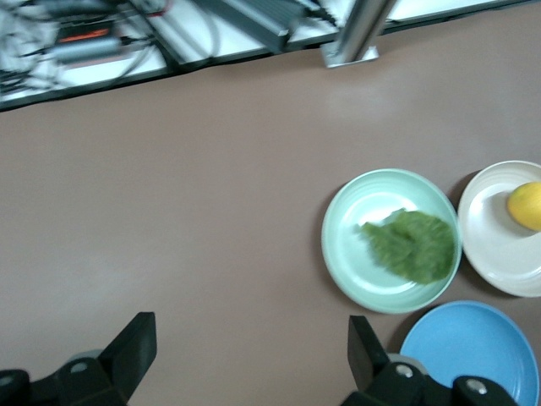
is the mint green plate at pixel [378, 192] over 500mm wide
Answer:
no
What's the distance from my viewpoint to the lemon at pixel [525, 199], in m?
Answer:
~0.450m
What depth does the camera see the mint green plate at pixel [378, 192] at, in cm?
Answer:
~47.9cm
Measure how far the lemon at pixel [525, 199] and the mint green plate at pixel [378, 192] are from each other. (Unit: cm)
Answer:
~19.8cm
